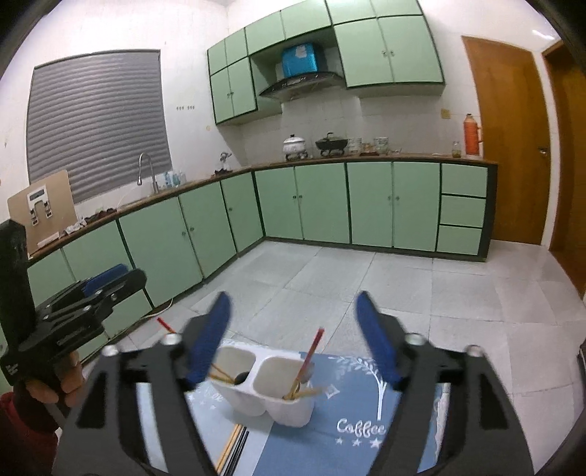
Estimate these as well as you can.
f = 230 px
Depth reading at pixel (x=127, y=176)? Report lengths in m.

Its depth is about 1.50 m.

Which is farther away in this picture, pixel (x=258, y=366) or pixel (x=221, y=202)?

Farther: pixel (x=221, y=202)

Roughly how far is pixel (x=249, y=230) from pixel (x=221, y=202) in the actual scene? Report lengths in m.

roughly 0.46 m

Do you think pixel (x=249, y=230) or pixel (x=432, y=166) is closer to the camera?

Pixel (x=432, y=166), by the look of it.

